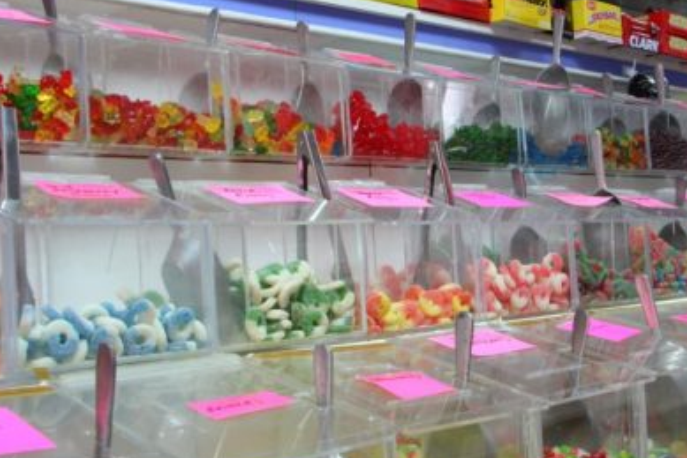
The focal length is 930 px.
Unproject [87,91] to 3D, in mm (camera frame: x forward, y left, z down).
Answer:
(1485, 401, -217)

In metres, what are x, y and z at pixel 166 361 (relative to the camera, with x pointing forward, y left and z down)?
(1.29, 0.24, 0.18)

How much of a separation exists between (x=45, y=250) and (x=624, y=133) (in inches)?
65.4

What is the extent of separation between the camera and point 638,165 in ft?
8.04

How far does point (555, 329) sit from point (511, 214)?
0.26 meters

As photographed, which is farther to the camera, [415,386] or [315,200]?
[315,200]

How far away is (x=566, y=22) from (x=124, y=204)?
4.95 ft

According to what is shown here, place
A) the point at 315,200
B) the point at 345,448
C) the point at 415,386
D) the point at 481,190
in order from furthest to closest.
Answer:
the point at 481,190, the point at 315,200, the point at 415,386, the point at 345,448

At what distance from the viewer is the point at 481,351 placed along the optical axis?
1.52 meters

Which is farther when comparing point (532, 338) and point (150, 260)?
point (532, 338)

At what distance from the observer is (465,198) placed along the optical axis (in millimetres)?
1828

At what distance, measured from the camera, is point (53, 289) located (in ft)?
4.16

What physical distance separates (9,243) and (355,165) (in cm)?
90

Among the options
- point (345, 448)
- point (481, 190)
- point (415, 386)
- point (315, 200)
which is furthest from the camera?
point (481, 190)

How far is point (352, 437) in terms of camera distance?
1083 millimetres

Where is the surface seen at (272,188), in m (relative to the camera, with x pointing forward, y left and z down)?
(1.58, 0.12, -0.07)

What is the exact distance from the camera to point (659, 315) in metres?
2.01

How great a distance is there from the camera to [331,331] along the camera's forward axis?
148 cm

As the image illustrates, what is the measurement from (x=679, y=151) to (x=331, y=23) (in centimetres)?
118

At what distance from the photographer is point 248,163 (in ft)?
5.95

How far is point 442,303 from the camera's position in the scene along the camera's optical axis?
65.0 inches

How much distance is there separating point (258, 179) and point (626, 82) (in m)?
1.38

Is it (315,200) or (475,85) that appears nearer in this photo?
(315,200)
